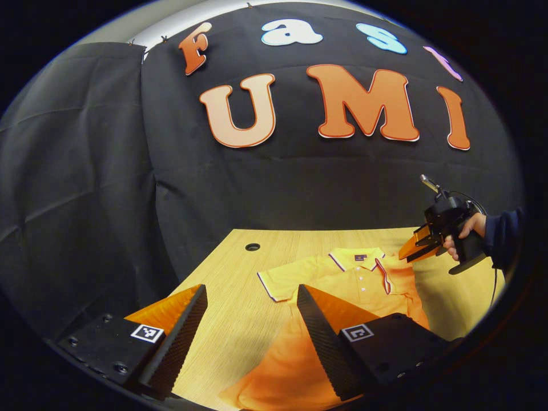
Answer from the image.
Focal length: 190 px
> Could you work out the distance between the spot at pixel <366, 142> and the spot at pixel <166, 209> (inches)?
About 34.0 inches.
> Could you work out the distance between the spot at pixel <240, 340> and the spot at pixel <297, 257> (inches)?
About 13.8 inches.
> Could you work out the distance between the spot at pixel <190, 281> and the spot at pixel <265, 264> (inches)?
About 9.6 inches.
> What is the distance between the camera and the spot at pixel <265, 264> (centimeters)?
About 55.2 centimeters from the camera.
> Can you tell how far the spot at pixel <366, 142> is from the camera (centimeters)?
It's roughly 54.5 centimeters from the lens.
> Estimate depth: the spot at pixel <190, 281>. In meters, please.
The spot at pixel <190, 281> sits about 0.469 meters away.
